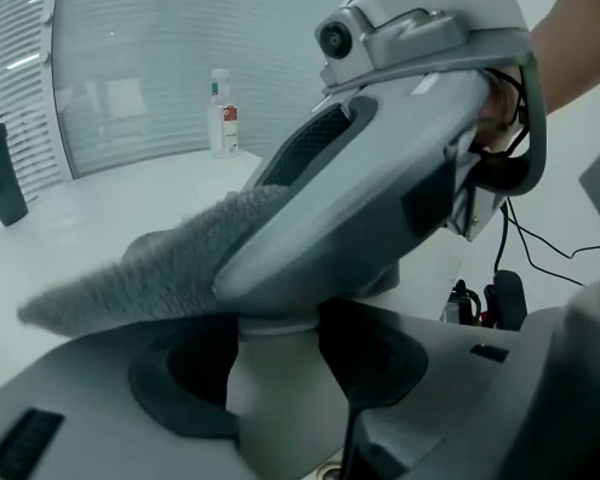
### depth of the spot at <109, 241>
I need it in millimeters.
Close to 135 mm.

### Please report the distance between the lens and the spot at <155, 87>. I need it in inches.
11.6 in or so.

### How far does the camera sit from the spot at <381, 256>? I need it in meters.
Approximately 0.055 m.

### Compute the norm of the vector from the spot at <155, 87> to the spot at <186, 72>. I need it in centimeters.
My estimate is 9.7 cm.

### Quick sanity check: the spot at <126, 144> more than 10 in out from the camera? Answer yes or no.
yes

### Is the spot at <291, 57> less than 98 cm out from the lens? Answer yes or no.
yes

